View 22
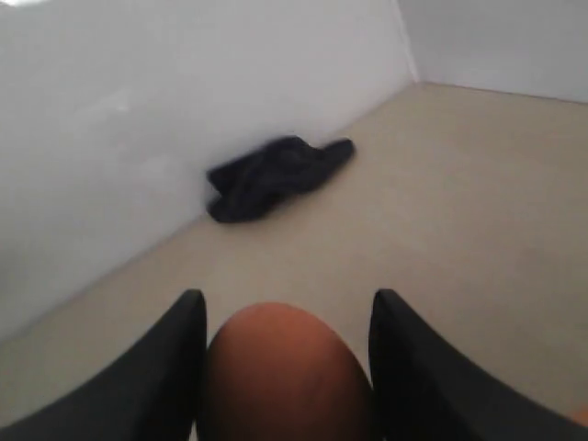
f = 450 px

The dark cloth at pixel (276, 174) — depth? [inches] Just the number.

22.8

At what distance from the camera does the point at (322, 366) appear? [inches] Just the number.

3.7

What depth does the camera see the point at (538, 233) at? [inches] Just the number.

14.4

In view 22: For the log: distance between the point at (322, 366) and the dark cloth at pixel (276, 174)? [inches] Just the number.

19.4

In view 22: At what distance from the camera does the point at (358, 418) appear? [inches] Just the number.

3.6

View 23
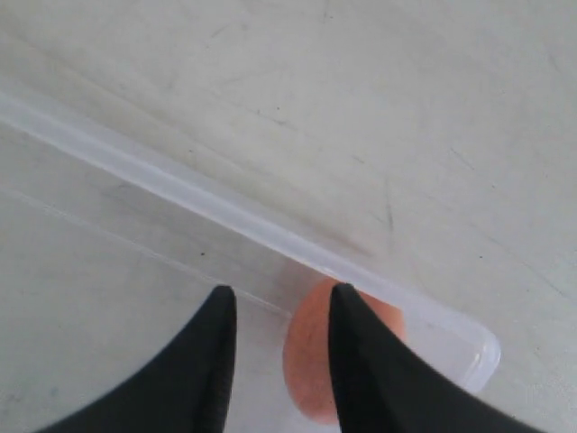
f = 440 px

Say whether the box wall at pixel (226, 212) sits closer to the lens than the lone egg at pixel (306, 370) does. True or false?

false

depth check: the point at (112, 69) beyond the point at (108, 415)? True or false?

true

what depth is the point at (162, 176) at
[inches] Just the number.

7.0

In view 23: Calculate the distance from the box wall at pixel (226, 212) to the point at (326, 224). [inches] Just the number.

1.7

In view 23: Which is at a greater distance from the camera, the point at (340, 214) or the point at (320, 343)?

point at (340, 214)

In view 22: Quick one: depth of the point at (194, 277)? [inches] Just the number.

20.8

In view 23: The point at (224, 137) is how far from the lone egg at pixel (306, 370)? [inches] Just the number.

3.7

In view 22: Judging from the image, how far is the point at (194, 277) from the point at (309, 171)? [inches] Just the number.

7.6

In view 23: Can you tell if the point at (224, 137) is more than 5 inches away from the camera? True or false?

true

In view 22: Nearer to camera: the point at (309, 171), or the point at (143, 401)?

point at (143, 401)

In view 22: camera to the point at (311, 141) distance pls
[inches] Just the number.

26.8

